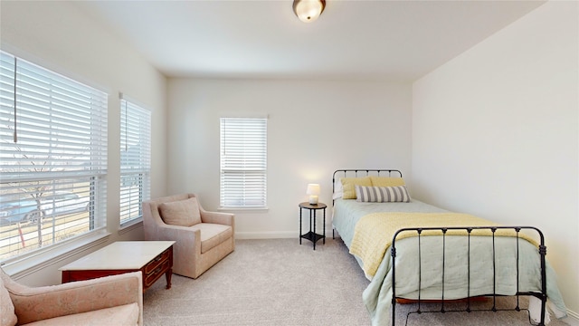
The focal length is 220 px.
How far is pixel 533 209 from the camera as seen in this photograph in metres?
2.11

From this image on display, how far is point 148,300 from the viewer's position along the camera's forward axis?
6.96 feet

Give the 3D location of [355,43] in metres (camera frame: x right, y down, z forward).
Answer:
(0.80, -1.43, 2.64)

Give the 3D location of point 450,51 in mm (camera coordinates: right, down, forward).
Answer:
(2088, -1453, 2852)

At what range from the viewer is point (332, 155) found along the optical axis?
12.9 ft

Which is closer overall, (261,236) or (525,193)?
(525,193)

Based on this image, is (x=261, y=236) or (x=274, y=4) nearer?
(x=274, y=4)

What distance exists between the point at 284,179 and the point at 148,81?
2.55m

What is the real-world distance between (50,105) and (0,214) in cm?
87

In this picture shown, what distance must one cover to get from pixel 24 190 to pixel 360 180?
366 cm

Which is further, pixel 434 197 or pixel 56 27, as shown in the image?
pixel 434 197

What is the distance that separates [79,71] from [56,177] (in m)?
0.99

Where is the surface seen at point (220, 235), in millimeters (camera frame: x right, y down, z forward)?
(-919, 967, 2912)

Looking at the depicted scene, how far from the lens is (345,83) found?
3906 millimetres

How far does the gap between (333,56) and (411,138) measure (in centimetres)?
219

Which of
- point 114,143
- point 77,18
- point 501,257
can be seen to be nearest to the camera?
point 501,257

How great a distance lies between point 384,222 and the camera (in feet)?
7.04

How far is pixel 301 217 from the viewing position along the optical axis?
387cm

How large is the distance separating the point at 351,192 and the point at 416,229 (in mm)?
1727

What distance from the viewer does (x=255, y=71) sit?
11.3 ft

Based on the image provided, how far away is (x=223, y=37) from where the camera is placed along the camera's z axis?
8.21ft

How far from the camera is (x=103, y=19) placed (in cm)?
219

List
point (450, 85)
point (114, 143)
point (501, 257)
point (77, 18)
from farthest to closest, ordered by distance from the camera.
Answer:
1. point (450, 85)
2. point (114, 143)
3. point (77, 18)
4. point (501, 257)
